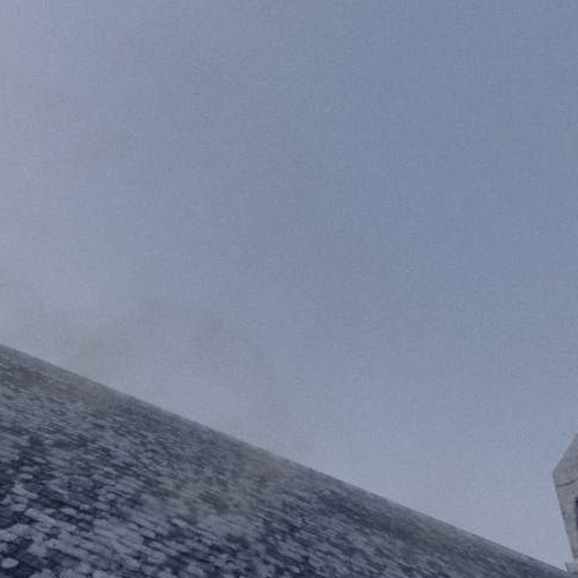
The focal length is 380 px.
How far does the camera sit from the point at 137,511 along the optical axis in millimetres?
5245

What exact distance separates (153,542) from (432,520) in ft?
23.1

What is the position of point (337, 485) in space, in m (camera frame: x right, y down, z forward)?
(1.06, 4.58, 8.97)

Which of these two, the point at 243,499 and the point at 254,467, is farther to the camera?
the point at 254,467

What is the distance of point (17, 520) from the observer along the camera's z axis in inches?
165

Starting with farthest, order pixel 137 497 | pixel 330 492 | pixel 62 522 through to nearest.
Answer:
pixel 330 492
pixel 137 497
pixel 62 522

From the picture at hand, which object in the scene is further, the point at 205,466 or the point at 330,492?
the point at 330,492

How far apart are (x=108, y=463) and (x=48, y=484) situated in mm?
1168

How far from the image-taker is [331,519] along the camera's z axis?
7.40 metres

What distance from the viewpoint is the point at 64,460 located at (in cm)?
566

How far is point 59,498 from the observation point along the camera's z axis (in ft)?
15.9

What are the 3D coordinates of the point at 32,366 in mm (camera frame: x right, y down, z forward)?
(-6060, 1843, 8373)

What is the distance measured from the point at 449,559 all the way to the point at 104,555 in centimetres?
669

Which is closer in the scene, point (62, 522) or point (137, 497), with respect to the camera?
point (62, 522)

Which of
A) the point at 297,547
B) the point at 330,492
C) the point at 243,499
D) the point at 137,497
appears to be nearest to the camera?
the point at 137,497

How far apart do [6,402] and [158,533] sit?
13.4 ft

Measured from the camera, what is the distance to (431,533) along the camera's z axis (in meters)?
8.61

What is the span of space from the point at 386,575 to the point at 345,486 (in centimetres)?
272

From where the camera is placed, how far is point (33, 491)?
4.75m

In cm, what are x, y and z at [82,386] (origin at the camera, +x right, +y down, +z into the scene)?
(-486, 231, 847)

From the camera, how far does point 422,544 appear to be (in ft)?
26.1

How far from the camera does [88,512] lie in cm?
482

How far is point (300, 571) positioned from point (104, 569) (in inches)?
110
